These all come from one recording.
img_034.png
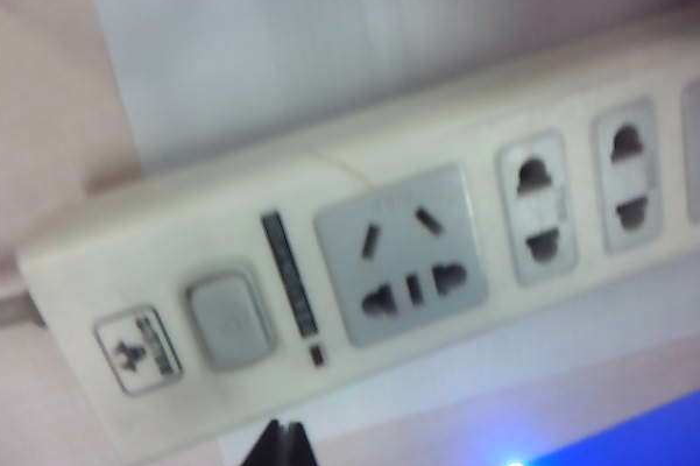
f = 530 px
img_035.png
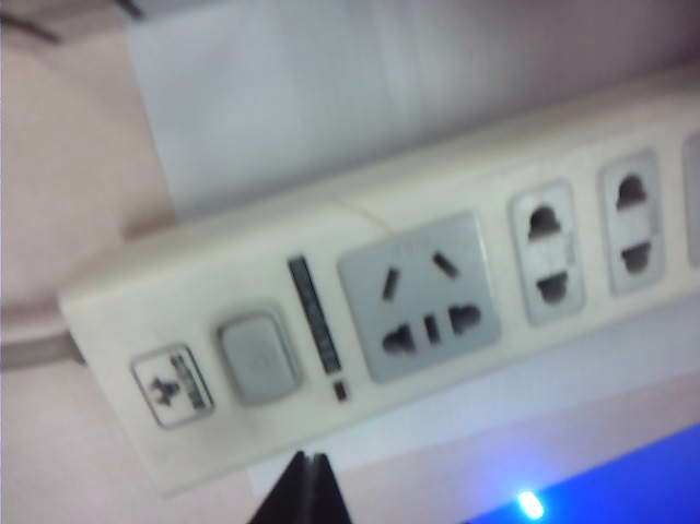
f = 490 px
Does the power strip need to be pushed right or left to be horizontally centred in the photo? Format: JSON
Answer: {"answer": "right"}
